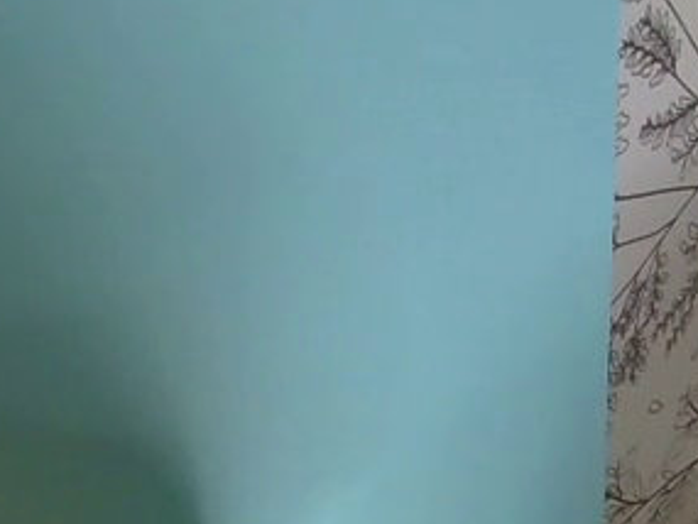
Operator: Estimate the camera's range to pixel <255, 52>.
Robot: Depth: 9.2 cm.
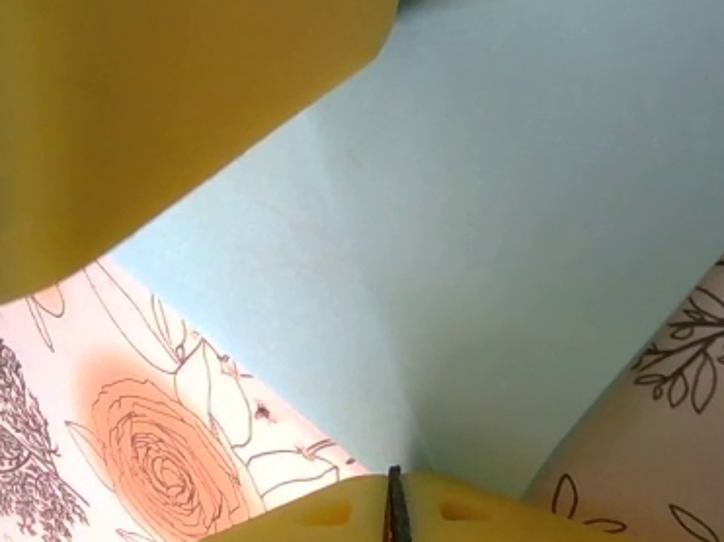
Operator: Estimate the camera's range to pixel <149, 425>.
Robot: Depth: 12.9 cm.
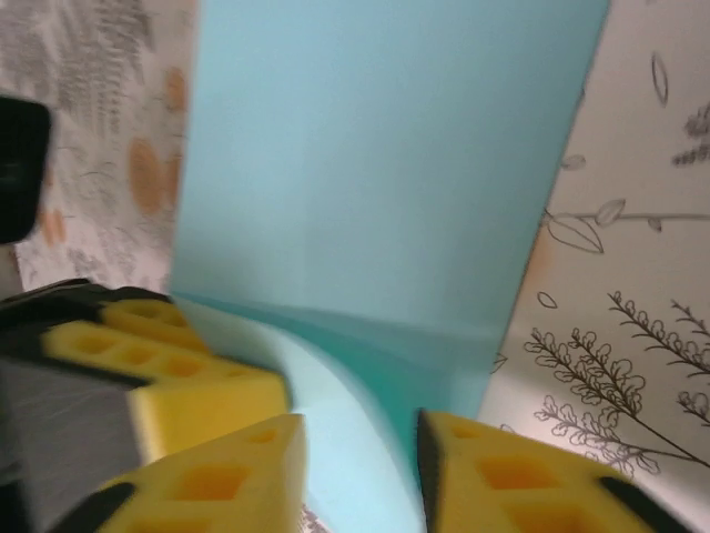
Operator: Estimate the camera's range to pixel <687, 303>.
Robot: Depth: 7.9 cm.
